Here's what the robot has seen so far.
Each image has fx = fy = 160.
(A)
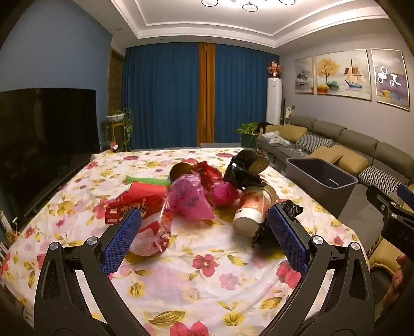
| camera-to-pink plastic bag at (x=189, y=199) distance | 295 millimetres |
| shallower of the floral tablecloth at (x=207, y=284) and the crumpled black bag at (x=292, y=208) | the floral tablecloth |
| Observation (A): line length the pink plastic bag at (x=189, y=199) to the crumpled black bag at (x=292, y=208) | 193 millimetres |
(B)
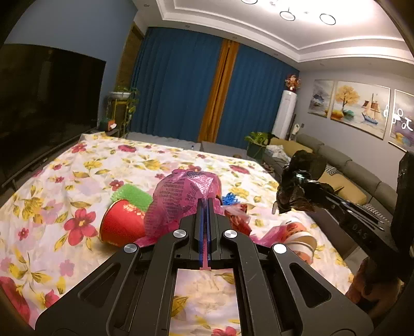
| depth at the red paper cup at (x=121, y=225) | 176 millimetres |
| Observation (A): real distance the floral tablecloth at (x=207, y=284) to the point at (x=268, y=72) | 4009 millimetres |
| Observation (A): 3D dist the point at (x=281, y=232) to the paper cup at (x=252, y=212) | 175 millimetres |
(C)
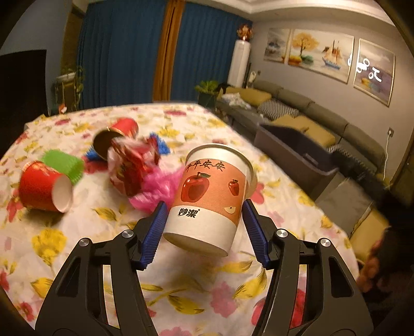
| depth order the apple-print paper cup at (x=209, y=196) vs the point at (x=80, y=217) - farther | the point at (x=80, y=217) |
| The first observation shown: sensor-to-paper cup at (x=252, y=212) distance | 251 millimetres |
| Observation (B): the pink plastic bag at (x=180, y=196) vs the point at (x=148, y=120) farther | the point at (x=148, y=120) |
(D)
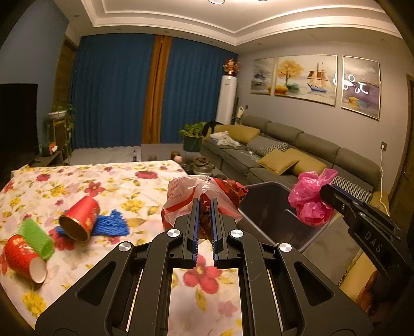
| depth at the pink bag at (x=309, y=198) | 144 millimetres |
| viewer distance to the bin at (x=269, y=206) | 474 millimetres |
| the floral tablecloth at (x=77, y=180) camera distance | 387 millimetres |
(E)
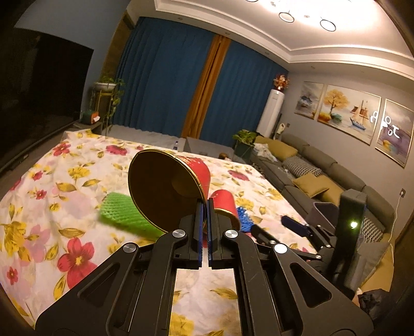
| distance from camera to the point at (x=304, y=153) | 2320 millimetres |
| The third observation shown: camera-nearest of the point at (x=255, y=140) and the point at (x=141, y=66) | the point at (x=255, y=140) |
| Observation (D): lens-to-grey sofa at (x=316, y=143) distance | 1664 millimetres |
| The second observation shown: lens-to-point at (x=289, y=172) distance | 200 millimetres |
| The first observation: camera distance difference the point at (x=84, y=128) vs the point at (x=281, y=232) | 1248 millimetres |
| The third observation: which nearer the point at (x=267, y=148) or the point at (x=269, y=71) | the point at (x=267, y=148) |
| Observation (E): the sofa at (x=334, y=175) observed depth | 1667 millimetres |
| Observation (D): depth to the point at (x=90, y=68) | 2015 millimetres |
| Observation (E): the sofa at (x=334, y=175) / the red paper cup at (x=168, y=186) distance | 2397 millimetres |
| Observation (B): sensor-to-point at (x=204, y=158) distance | 612 millimetres |
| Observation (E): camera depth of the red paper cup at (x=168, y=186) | 167 millimetres |
